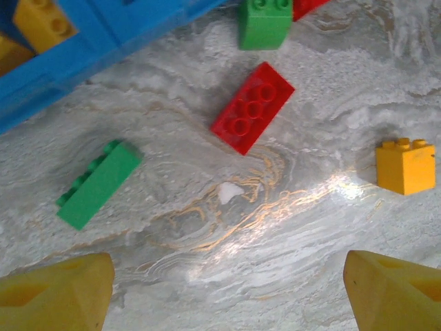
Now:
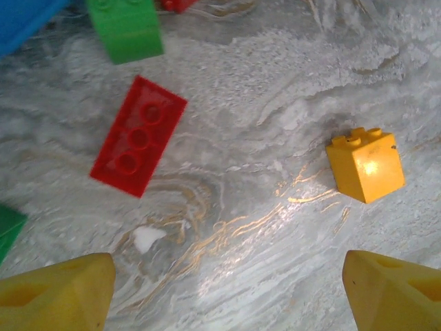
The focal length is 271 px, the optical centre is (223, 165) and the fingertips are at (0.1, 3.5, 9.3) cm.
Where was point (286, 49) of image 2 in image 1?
[364, 65]
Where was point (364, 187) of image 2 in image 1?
[406, 182]
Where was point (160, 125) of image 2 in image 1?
[270, 103]
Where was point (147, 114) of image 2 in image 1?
[263, 93]
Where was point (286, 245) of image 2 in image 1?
[330, 221]
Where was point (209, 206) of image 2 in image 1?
[281, 176]
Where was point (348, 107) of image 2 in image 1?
[398, 120]
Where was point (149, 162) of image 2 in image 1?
[255, 130]
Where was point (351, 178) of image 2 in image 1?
[394, 174]
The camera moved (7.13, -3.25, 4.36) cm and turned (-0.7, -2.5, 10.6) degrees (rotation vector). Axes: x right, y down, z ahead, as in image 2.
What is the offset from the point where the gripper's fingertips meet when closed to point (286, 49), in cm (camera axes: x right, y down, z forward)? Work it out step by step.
In image 1: (364, 65)
Lens distortion: small
Corrected for the turn = (364, 65) rotated by (0.7, 2.5, -10.6) degrees = (358, 33)
Shift in x = 358 − 286 = 72 px
Pixels from centre = 358 − 223 = 135 px
Depth = (focal length × move right − pixels from centre × move ahead) ÷ shift = (271 × 7.13 − 135 × 4.36) ÷ 72 = (1932.23 − 588.6) ÷ 72 = 1343.63 ÷ 72 = 18.7 cm
Right of the camera = (x − centre x) × depth ÷ focal length = (286 − 223) × 18.7 ÷ 271 = 4.3 cm
Down from the camera = (y − centre y) × depth ÷ focal length = (49 − 165) × 18.7 ÷ 271 = -8.0 cm
Offset = (right, down, depth) − fingertips = (4.3, -8.0, 18.7) − (0.1, 3.5, 9.3) = (4.2, -11.5, 9.4) cm
Between the fingers? no
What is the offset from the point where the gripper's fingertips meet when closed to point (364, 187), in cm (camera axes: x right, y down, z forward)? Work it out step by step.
In image 1: (406, 182)
Lens distortion: small
Corrected for the turn = (406, 182) rotated by (0.7, 2.5, -10.6) degrees = (423, 143)
Shift in x = 423 − 364 = 59 px
Pixels from centre = 423 − 223 = 200 px
Depth = (focal length × move right − pixels from centre × move ahead) ÷ shift = (271 × 7.13 − 200 × 4.36) ÷ 59 = (1932.23 − 872) ÷ 59 = 1060.23 ÷ 59 = 18.0 cm
Right of the camera = (x − centre x) × depth ÷ focal length = (364 − 223) × 18.0 ÷ 271 = 9.4 cm
Down from the camera = (y − centre y) × depth ÷ focal length = (187 − 165) × 18.0 ÷ 271 = 1.5 cm
Offset = (right, down, depth) − fingertips = (9.4, 1.5, 18.0) − (0.1, 3.5, 9.3) = (9.3, -2.0, 8.7) cm
Between the fingers? no
